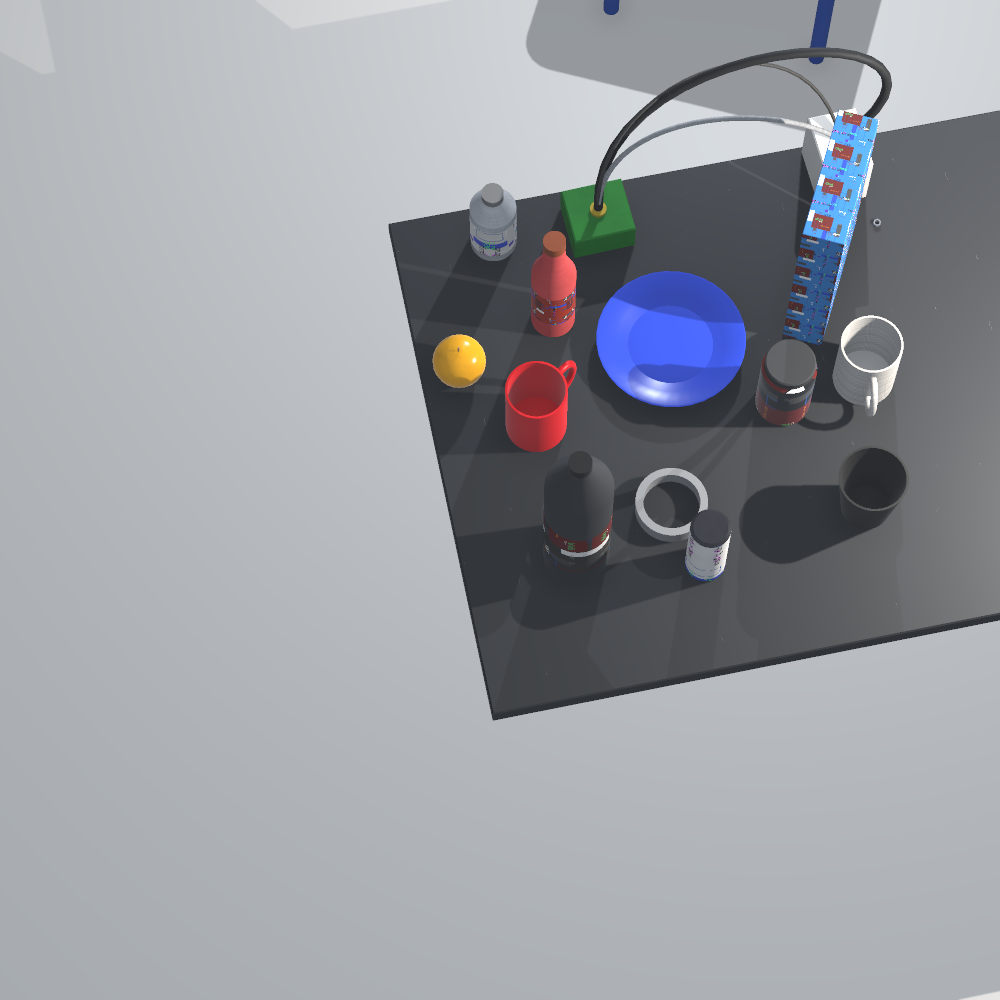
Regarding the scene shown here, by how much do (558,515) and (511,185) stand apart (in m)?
1.589

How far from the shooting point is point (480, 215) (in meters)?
3.901

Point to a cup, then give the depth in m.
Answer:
(871,485), 3.863 m

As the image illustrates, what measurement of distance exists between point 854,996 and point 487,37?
1.834m

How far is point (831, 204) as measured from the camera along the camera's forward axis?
3682 millimetres

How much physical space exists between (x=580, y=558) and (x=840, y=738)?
1.127 m

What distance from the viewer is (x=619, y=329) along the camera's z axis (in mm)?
3947

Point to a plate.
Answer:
[671,339]

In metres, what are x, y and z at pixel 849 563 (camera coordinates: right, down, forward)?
(0.462, 0.084, 3.829)

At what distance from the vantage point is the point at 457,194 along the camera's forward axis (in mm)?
5095

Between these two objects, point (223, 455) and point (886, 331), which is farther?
point (223, 455)

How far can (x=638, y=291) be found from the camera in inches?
155.93

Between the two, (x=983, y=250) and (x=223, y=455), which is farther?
(x=223, y=455)

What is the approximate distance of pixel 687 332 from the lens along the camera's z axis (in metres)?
3.951

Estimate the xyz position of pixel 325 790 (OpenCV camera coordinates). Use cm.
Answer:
(-28.3, 47.1, 469.7)

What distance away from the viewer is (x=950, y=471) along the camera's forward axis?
3.877 m

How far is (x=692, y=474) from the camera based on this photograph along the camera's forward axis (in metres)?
3.852

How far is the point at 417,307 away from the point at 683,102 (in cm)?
134.1
